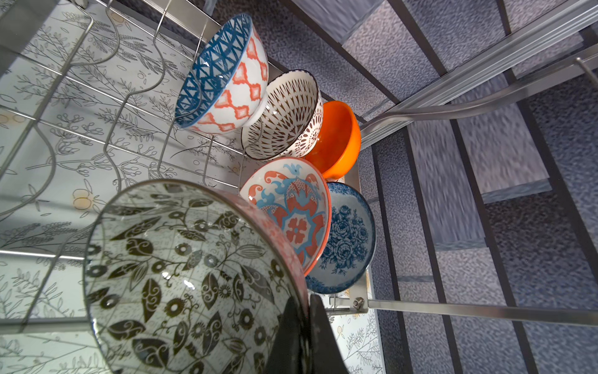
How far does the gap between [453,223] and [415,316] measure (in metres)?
0.184

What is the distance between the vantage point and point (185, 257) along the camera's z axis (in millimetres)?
126

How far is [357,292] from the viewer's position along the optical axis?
287mm

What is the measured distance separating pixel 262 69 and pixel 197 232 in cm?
14.4

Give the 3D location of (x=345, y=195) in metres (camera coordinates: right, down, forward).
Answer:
(0.054, 0.008, 0.255)

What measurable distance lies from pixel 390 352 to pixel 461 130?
0.441 meters

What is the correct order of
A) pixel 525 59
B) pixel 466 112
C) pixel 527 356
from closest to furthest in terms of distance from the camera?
pixel 466 112 → pixel 527 356 → pixel 525 59

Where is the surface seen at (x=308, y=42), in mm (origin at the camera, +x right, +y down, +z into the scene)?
(11, -220, 339)

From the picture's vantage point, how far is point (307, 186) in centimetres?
21.0

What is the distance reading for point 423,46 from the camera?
0.359 metres

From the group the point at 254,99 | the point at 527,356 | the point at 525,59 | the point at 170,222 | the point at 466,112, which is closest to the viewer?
the point at 170,222

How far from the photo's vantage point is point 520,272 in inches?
12.21

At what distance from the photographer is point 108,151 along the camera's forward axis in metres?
0.202

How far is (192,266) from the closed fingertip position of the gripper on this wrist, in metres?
0.074

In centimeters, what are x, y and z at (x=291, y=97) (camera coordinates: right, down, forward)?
(-1.3, -11.4, 28.1)

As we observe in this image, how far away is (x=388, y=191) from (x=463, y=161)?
15.4 centimetres

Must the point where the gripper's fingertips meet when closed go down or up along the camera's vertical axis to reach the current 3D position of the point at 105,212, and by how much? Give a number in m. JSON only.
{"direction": "up", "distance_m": 0.040}

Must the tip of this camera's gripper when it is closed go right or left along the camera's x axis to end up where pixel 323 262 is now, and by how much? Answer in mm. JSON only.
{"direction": "right", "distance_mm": 28}

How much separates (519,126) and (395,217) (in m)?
0.249

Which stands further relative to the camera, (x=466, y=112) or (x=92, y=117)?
(x=466, y=112)

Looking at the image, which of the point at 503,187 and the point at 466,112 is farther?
the point at 503,187

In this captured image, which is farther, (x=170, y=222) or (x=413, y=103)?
(x=413, y=103)

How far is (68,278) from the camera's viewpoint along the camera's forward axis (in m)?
0.164

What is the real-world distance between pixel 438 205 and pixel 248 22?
421mm

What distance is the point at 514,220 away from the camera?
32.3 cm

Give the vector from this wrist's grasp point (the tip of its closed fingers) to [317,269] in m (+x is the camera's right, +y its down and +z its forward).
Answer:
(0.019, 0.044, 0.169)

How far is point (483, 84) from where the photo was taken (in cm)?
38.7
